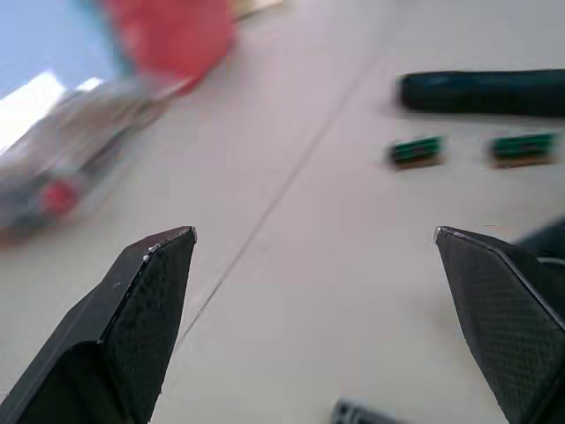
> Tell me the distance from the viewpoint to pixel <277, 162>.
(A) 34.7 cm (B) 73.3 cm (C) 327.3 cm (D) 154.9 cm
(A)
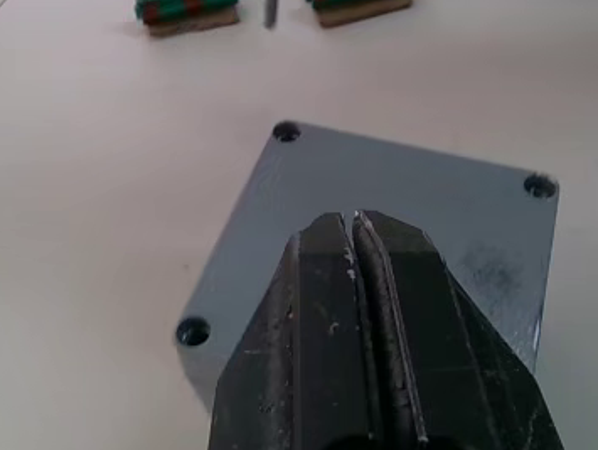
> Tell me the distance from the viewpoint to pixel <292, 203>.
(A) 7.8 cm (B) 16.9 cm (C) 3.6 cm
(B)
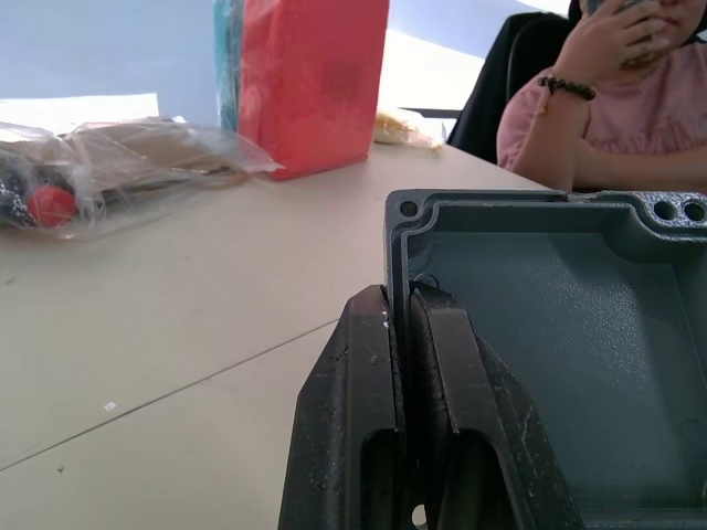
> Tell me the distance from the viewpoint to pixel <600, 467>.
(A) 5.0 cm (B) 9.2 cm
(B)
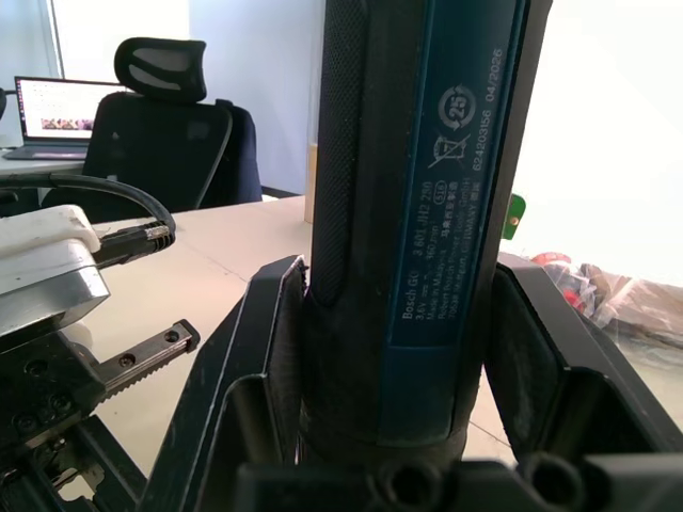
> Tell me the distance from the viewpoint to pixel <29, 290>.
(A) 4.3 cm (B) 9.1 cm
(B)
